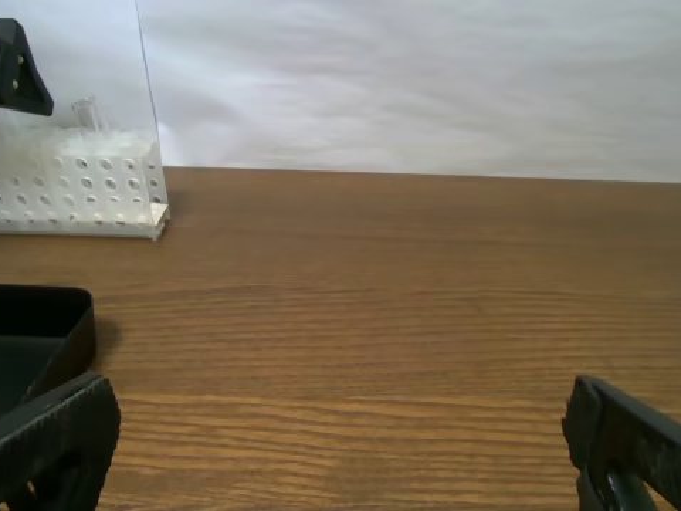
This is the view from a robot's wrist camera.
<question>I want to know how far point (2, 100) is from the camera.</question>
<answer>348 millimetres</answer>
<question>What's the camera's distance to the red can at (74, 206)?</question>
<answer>This photo doesn't show any red can.</answer>
<question>How distant is point (119, 349) from the pale wall at (456, 85)?</question>
<answer>470 millimetres</answer>
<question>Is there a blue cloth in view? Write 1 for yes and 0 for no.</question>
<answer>0</answer>
<question>Where along the depth axis is the scale, counting from the camera?</question>
<answer>I can't tell, because I don't see any scale.</answer>
<question>What is the distance between the camera and the rack?</question>
<answer>431 millimetres</answer>
